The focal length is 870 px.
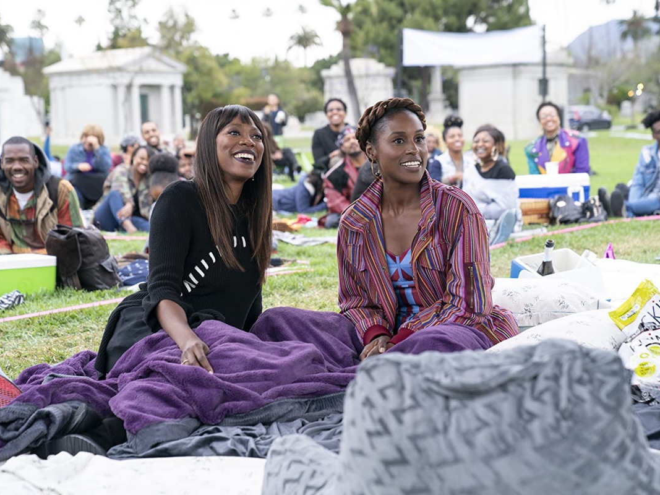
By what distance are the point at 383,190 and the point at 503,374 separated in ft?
8.54

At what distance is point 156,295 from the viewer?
379 cm

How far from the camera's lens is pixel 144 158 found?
10.4m

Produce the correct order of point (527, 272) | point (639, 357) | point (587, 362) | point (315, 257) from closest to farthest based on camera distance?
point (587, 362) < point (639, 357) < point (527, 272) < point (315, 257)

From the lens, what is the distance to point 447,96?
160ft

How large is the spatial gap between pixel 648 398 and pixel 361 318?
4.31ft

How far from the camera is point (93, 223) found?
11.1m

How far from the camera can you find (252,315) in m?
4.26

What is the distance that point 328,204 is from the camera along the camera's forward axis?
10922mm

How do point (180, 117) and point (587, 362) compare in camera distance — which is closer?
point (587, 362)

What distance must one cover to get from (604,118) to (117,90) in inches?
921

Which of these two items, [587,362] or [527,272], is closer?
[587,362]

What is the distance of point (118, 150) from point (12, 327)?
28.7 m

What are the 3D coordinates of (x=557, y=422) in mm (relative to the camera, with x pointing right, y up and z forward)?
(439, -338, 1680)

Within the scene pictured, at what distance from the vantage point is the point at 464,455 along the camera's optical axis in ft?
5.58

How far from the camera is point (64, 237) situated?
6.71 metres

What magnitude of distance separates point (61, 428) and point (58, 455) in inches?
7.1

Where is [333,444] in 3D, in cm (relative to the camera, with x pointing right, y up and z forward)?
(1, -71, 310)

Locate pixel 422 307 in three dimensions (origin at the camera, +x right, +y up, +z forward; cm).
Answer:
(44, -29, 412)

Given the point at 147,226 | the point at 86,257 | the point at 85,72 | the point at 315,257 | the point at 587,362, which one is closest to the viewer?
the point at 587,362

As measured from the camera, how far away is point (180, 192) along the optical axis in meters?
3.91

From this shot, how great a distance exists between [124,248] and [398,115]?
19.0ft

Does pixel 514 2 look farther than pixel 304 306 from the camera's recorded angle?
Yes
